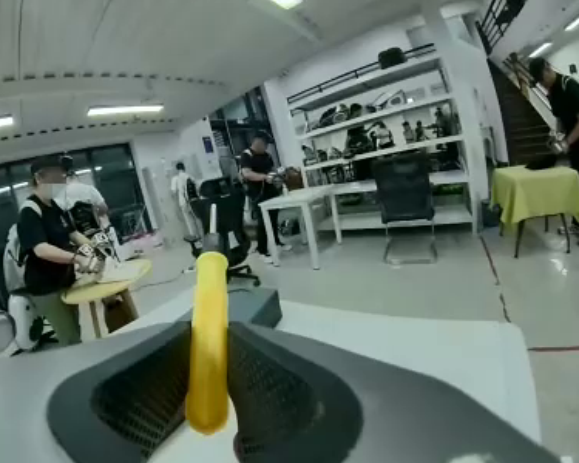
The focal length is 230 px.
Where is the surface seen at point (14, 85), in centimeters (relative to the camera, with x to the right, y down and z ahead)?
(-278.5, -159.4, 105.5)

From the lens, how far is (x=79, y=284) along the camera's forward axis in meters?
1.040

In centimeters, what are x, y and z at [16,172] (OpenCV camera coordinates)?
(-486.9, -105.1, 226.8)

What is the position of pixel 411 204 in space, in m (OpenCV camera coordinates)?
(1.123, -0.228, 2.157)

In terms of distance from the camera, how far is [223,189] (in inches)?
76.82

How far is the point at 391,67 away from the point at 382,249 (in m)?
2.032

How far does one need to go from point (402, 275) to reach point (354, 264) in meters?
0.510

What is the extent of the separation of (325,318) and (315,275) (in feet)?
6.403

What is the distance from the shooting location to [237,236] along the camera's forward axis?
217.4cm

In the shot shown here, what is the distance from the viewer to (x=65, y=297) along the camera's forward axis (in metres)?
0.896

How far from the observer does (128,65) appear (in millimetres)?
2026

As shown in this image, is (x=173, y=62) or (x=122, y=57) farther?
(x=173, y=62)

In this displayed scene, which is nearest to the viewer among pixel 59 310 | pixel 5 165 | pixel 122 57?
pixel 59 310

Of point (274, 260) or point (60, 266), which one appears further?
point (274, 260)

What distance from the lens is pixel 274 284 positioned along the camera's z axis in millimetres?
2346

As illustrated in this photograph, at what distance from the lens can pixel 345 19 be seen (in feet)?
8.651

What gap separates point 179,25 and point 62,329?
3.024 m

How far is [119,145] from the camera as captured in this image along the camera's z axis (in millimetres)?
3998

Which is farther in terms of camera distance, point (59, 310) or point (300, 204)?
point (300, 204)

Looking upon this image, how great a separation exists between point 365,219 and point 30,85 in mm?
4450

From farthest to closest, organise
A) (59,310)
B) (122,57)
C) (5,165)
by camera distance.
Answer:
(5,165)
(122,57)
(59,310)

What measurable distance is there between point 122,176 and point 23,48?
3561 mm

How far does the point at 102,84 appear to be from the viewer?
1956 millimetres
